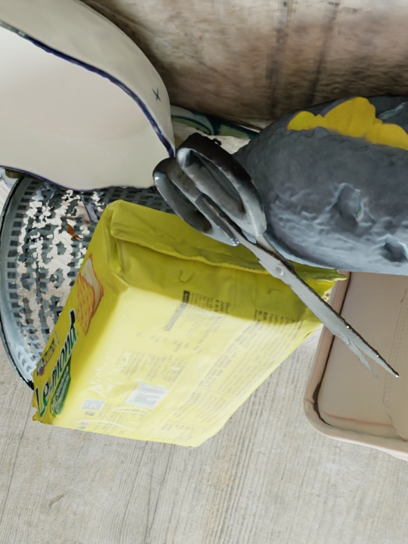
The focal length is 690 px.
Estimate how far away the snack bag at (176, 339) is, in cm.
50.5
